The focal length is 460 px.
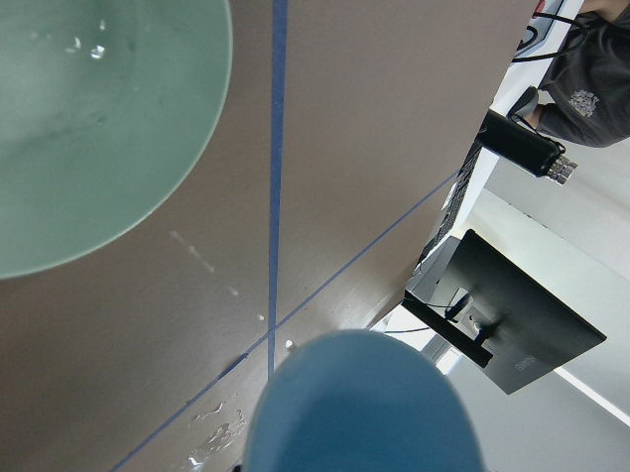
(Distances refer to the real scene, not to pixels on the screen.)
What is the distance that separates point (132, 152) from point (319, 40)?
0.14 meters

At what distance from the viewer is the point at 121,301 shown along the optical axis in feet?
0.90

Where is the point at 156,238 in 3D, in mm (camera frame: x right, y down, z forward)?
(-90, 1, 261)

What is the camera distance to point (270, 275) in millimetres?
414

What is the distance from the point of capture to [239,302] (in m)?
0.40

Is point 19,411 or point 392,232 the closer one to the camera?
point 19,411

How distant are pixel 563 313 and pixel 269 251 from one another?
2.540ft

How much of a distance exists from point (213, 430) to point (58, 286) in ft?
1.39

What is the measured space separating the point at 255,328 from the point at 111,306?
0.710 feet

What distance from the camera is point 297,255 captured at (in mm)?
432

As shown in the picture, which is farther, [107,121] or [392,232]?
[392,232]

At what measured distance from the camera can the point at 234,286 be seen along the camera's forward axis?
37.3 centimetres

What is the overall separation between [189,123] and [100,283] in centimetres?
12.5

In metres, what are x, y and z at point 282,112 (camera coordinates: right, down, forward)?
(-0.020, -0.075, 0.277)

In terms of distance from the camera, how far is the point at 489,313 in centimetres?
107.2

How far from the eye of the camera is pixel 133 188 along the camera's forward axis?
0.553ft

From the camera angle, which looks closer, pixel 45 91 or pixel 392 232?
pixel 45 91

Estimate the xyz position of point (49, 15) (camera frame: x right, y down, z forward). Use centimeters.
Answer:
(-8.4, -7.0, 14.3)

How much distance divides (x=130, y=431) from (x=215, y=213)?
9.25 inches

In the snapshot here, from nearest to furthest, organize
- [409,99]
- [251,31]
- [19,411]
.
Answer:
[251,31], [19,411], [409,99]

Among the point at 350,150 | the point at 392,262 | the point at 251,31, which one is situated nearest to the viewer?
the point at 251,31

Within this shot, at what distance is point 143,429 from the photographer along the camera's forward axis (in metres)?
0.42

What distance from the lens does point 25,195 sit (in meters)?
0.15
